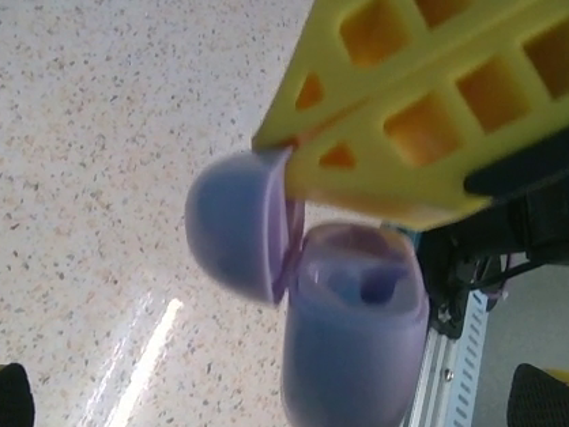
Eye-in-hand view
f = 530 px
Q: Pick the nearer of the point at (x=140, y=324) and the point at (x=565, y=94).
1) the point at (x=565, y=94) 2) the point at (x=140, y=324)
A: 1
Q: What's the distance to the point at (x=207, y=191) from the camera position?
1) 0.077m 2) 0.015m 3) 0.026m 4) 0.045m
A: 1
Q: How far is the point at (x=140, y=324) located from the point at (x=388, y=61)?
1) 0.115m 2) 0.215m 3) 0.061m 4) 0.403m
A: 2
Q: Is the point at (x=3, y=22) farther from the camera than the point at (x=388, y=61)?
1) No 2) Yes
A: 2
